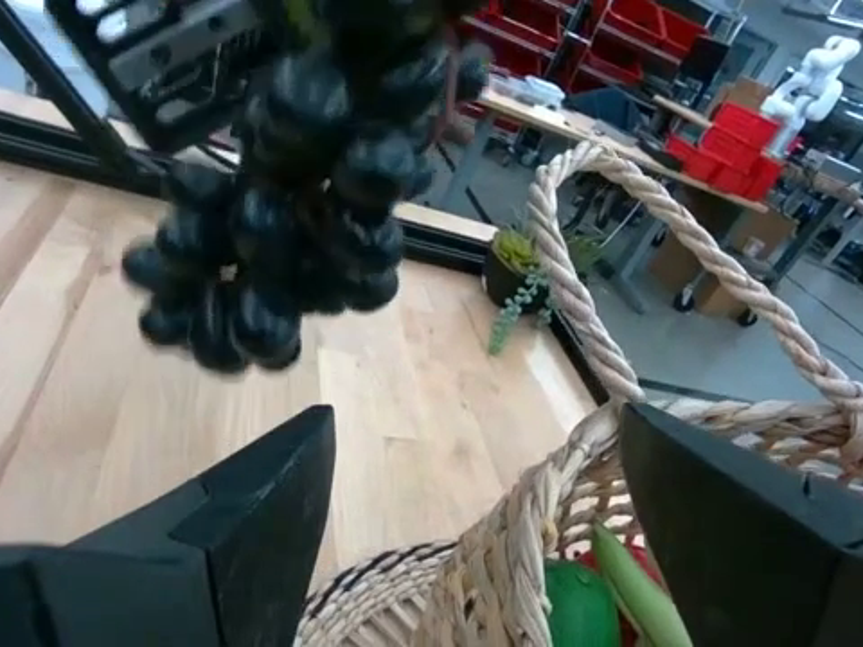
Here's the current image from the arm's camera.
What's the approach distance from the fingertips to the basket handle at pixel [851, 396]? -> Approx. 4.1 inches.
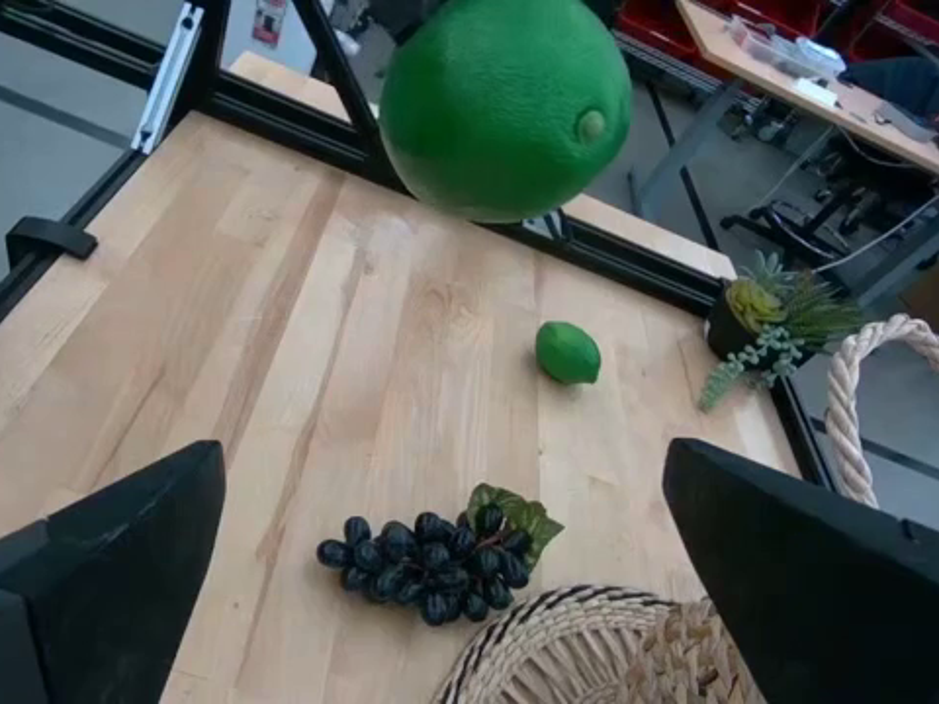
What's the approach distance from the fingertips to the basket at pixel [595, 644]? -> Approx. 9.1 inches.
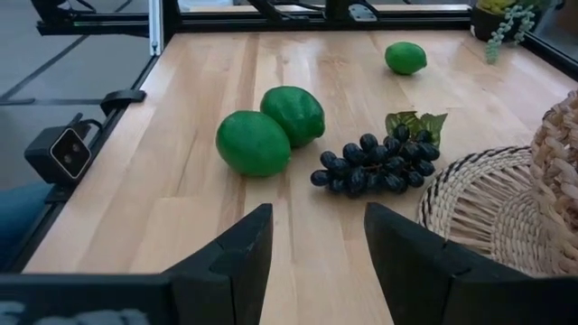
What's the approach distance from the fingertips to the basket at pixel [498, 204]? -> Approx. 6.4 inches.
